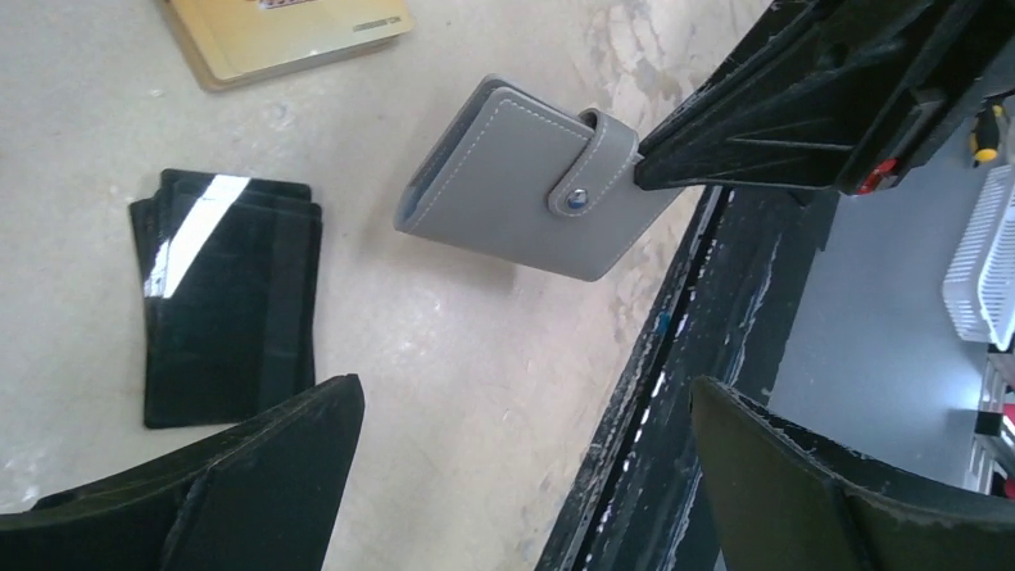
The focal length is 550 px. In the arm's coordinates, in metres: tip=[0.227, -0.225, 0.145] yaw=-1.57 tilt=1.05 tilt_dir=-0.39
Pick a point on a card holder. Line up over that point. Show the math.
Card holder: at (526, 182)
Spot straight below the gripper: (373, 370)
Offset right in the image ≈ 0.028 m
Offset up in the image ≈ 0.073 m
Image right, in the arm's axes = (cos(yaw), sin(yaw)) = (cos(-1.57), sin(-1.57)) = (0.001, -1.000)
Image up, in the arm's axes = (-sin(yaw), cos(yaw)) = (1.000, 0.001)
Move = offset right × image right + offset up × image up = 0.028 × (0.001, -1.000) + 0.073 × (1.000, 0.001) = (0.073, -0.028) m
Target = tip + move = (0.227, -0.225) + (0.073, -0.028) = (0.300, -0.253) m
Distance to move = √(0.073² + (-0.028)²) = 0.078 m
Lined up before the move (within 0.02 m)? 0.078 ≥ 0.02, so no
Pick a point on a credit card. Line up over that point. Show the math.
Credit card: at (289, 23)
Spot straight below the gripper: (373, 370)
Offset right in the image ≈ -0.046 m
Offset up in the image ≈ 0.148 m
Image right, in the arm's axes = (cos(yaw), sin(yaw)) = (cos(-1.57), sin(-1.57)) = (0.001, -1.000)
Image up, in the arm's axes = (-sin(yaw), cos(yaw)) = (1.000, 0.001)
Move = offset right × image right + offset up × image up = -0.046 × (0.001, -1.000) + 0.148 × (1.000, 0.001) = (0.148, 0.046) m
Target = tip + move = (0.227, -0.225) + (0.148, 0.046) = (0.375, -0.179) m
Distance to move = √(0.148² + 0.046²) = 0.155 m
Lined up before the move (within 0.02 m)? 0.155 ≥ 0.02, so no
